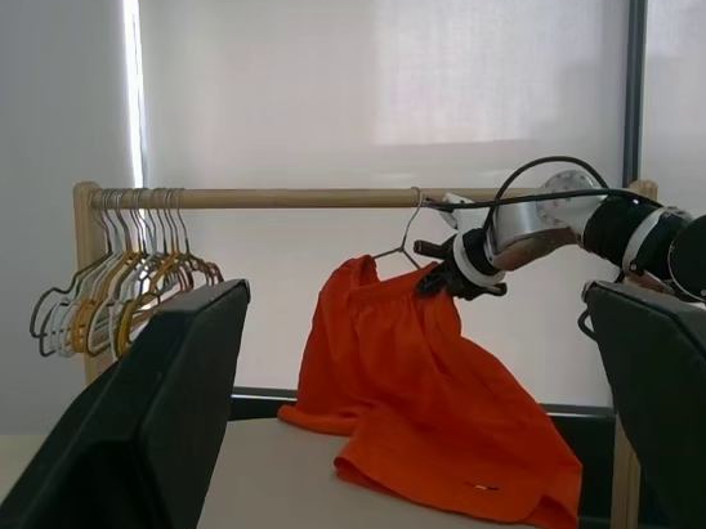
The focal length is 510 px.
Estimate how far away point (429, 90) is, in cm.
99.6
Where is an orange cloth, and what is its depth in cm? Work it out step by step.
Location: (448, 436)
Edge pixels: (305, 347), (554, 427)
Size in the image = √((554 − 305)² + (427 − 347)²) = 262 px
Physical size ≈ 34.3 cm
Depth = focal length × physical size / size in the image = 510 × 34.3 / 262 = 66.8 cm
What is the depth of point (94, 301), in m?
0.706
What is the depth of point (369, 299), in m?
0.681
